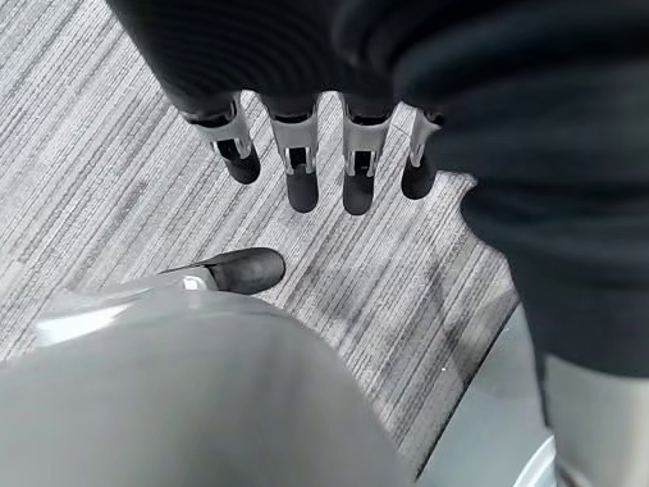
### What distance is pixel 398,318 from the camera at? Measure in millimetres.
About 580mm.

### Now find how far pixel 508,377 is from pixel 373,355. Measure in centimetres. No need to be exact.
About 18cm.

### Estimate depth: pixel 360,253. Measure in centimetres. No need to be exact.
About 57cm.

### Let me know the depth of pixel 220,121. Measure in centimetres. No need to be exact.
About 12cm.

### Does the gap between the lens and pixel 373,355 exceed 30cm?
Yes.

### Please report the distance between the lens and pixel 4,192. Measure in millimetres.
About 502mm.

